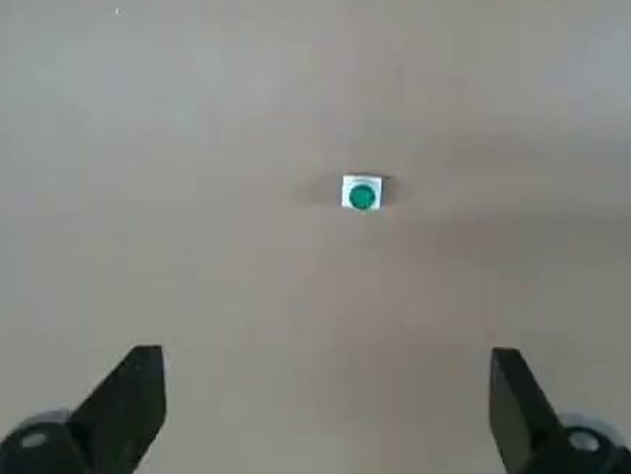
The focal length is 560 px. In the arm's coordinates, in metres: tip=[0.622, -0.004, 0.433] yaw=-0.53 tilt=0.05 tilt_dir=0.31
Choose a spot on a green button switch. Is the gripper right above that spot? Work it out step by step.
Green button switch: at (363, 197)
Spot straight below the gripper: (346, 192)
Offset right in the picture ≈ 0.016 m
Offset up in the picture ≈ -0.003 m
Picture right, in the arm's axes = (cos(yaw), sin(yaw)) = (cos(-0.53), sin(-0.53)) = (0.863, -0.506)
Picture up, in the arm's axes = (-sin(yaw), cos(yaw)) = (0.506, 0.863)
Move = offset right × picture right + offset up × picture up = 0.016 × (0.863, -0.506) + (-0.003) × (0.506, 0.863) = (0.012, -0.011) m
Target = tip + move = (0.622, -0.004) + (0.012, -0.011) = (0.634, -0.015) m
Length of the move = √(0.012² + (-0.011)²) = 0.016 m
Lined up (within 0.02 m)? 0.016 < 0.02, so yes
